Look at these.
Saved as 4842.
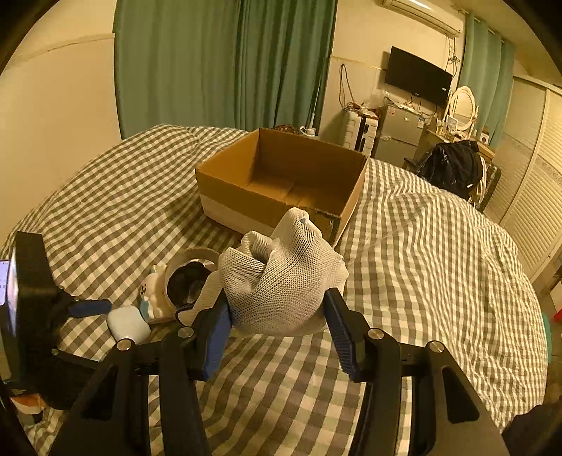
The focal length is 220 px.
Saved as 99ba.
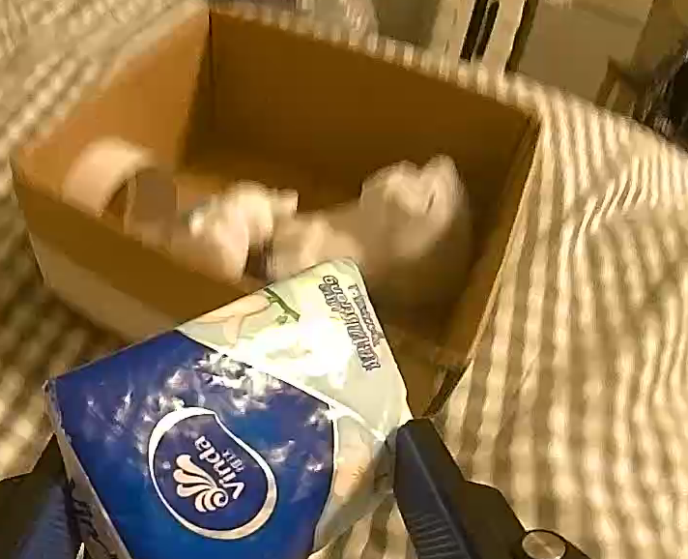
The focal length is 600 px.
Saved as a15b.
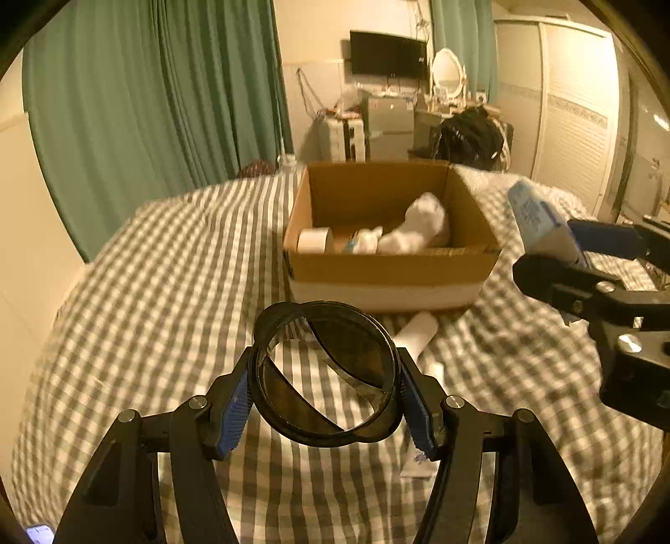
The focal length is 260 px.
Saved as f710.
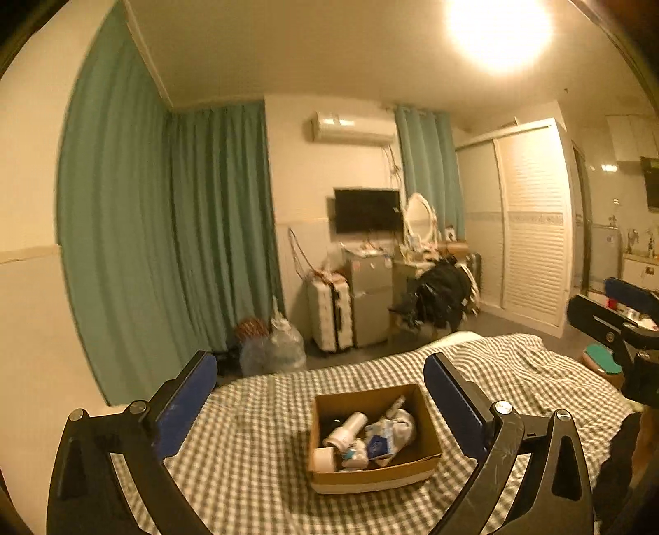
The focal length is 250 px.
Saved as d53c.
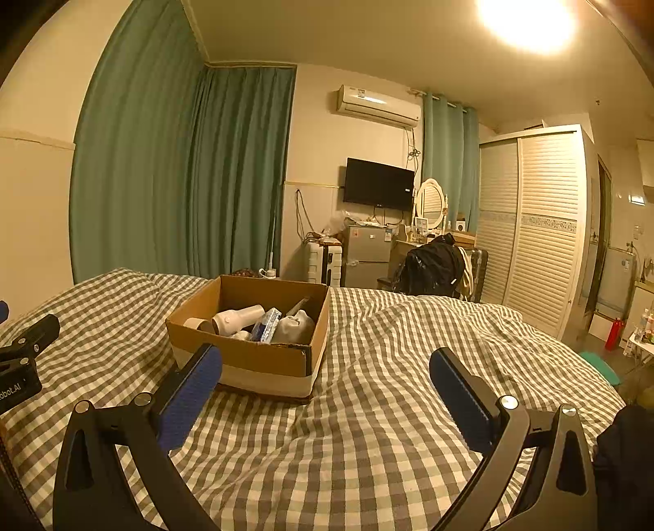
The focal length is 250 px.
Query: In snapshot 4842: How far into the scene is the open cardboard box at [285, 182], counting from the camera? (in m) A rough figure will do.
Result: 0.45
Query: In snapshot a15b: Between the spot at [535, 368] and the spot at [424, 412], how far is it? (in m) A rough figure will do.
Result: 0.19
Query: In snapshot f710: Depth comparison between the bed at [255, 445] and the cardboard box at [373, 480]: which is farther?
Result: bed
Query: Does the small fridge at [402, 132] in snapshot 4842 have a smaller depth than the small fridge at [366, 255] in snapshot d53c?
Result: Yes
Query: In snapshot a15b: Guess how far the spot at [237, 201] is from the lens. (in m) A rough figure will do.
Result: 0.44
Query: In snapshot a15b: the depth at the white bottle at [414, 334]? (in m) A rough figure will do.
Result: 0.25
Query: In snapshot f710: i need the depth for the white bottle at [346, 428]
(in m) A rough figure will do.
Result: 0.43
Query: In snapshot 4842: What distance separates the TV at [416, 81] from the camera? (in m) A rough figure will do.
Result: 1.40
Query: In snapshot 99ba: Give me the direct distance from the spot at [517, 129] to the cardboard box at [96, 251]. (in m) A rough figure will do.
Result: 0.24
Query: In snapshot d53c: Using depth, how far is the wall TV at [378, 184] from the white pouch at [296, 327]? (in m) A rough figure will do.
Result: 2.23
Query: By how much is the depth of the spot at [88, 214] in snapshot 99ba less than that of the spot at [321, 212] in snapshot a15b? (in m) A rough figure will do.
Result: 0.17
